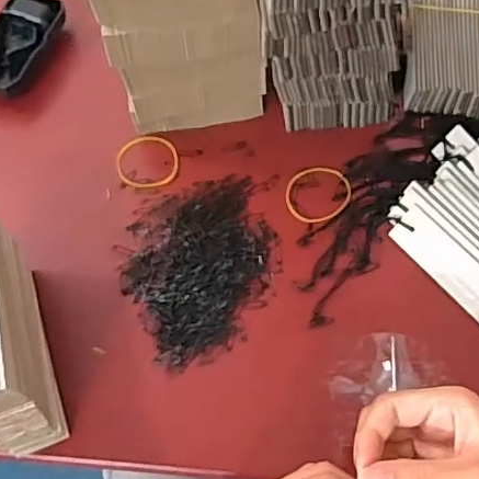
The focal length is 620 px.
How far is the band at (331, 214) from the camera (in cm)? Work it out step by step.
Edges: (284, 196), (352, 196)
Actual span ≈ 5.5 cm
Span in pixels = 352 − 284 = 68 px
Distance = focal length × actual span ÷ span in pixels = 620 × 5.5 ÷ 68 = 50.1 cm
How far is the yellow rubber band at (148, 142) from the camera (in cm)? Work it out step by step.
Edges: (115, 162), (180, 162)
Actual span ≈ 5.3 cm
Span in pixels = 180 − 115 = 65 px
Distance = focal length × actual span ÷ span in pixels = 620 × 5.3 ÷ 65 = 50.6 cm
